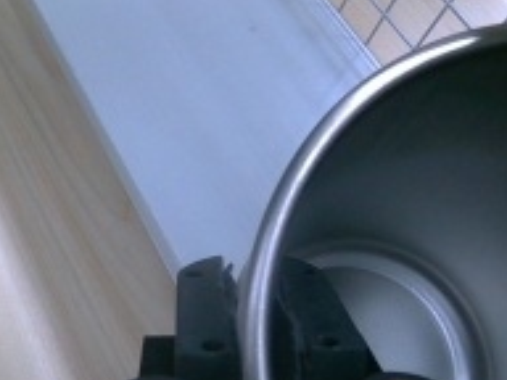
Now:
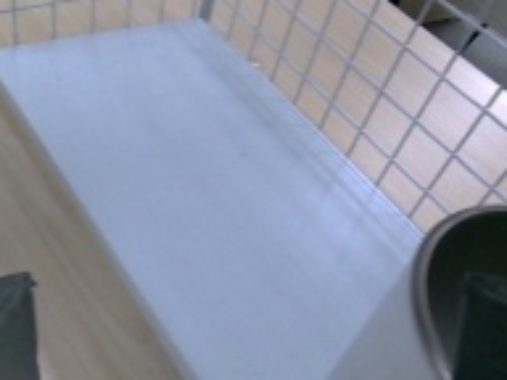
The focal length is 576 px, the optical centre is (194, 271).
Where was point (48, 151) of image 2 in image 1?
[34, 0]
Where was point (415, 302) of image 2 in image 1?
moved
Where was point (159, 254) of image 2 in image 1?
[148, 126]
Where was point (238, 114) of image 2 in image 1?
out of view
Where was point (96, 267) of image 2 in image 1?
[77, 134]
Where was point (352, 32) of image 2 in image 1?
out of view
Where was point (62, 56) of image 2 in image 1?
out of view
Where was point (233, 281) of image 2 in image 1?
[226, 162]
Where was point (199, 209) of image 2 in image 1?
[196, 82]
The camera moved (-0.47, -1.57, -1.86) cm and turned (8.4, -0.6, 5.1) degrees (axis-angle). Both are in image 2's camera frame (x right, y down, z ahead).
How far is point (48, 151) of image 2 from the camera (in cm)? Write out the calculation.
Same point in image 1: (34, 0)
Lens distortion: small
Without the rotation = (34, 0) rotated by (-8.4, 0.6, -5.1) degrees = (30, 111)
Parallax in y = 111 − 151 = -40 px
Pixels from centre = 111 − 271 = -160 px
Depth = (focal length × move down − pixels from centre × move ahead) / parallax = (576 × (-1.57) − (-160) × (-1.86)) / (-40) = (-904.32 − 297.6) / (-40) = -1201.92 / (-40) = 30.0 cm
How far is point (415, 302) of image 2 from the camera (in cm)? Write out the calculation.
Same point in image 1: it moved, so can't triangulate
Depth by eye ≈ 13.3 cm
